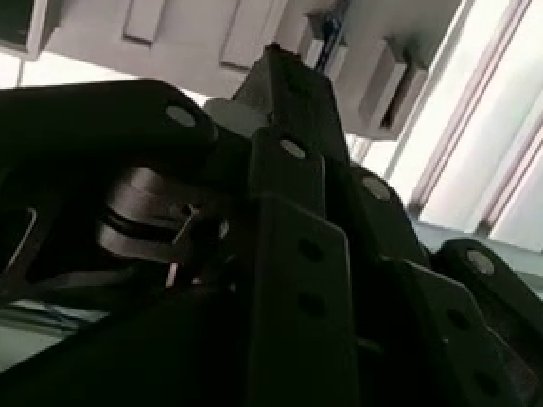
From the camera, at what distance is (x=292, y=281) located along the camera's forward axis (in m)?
0.091

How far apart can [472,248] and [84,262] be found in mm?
66

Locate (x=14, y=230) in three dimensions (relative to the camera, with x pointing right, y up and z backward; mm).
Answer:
(-34, -3, -97)

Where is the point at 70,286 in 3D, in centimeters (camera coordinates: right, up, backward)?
(-3.0, -1.2, -11.0)

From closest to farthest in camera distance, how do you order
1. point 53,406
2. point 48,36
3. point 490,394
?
point 53,406
point 490,394
point 48,36

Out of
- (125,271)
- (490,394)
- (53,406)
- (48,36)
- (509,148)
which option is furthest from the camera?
(509,148)

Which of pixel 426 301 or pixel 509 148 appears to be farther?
pixel 509 148

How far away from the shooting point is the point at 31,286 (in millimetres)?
104

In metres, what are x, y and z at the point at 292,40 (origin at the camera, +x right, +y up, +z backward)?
(0.009, 0.070, -0.321)

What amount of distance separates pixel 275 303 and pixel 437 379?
21 millimetres

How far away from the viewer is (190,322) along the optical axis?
8.6 cm

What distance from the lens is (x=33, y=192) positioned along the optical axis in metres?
0.096

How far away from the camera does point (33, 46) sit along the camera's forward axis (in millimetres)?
278

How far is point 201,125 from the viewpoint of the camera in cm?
11.8

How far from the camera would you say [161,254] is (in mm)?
114

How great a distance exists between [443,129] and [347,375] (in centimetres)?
29.0

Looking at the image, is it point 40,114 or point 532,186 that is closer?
point 40,114

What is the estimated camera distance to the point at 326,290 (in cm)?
9.3

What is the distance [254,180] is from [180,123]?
0.57 inches

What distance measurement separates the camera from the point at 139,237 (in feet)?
0.369

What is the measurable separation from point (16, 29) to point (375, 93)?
15.1 centimetres

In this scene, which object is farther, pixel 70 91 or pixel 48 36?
pixel 48 36

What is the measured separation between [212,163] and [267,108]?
31 millimetres
